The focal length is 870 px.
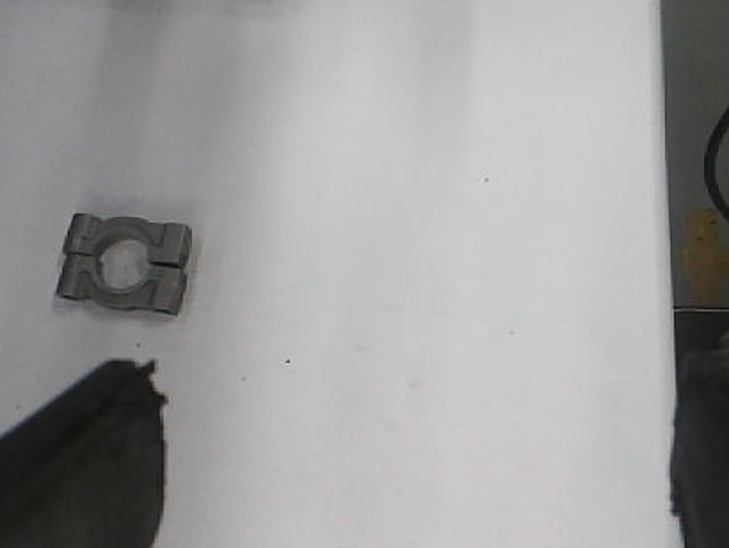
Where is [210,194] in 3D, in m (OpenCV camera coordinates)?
(-0.070, -0.036, 0.401)

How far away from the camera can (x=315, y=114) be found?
1.349ft

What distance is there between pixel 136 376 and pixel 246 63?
1.099 ft

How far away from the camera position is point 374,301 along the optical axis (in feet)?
1.258

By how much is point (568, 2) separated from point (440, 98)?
83 mm

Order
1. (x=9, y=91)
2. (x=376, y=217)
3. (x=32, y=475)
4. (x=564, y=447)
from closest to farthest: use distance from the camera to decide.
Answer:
(x=32, y=475) < (x=564, y=447) < (x=376, y=217) < (x=9, y=91)

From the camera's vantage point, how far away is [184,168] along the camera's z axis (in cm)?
40.6

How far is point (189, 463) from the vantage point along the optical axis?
367mm

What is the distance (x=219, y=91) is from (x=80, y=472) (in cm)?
34.3

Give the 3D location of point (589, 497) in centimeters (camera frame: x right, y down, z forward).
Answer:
(9.1, 9.0, 35.6)

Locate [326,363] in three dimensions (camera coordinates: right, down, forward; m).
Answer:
(-0.016, 0.038, 0.377)

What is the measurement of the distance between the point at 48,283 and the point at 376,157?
155 mm

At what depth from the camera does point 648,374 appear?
368mm

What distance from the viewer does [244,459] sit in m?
0.367

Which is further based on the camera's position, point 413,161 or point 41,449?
point 413,161

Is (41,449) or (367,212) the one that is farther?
(367,212)

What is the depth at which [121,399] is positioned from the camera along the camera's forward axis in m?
0.103

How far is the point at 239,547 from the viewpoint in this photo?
1.173 feet

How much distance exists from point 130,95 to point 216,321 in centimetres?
12.0

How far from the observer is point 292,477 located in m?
0.364

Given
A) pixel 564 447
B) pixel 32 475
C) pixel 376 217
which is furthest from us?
pixel 376 217

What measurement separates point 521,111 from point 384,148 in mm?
68

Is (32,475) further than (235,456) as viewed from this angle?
No
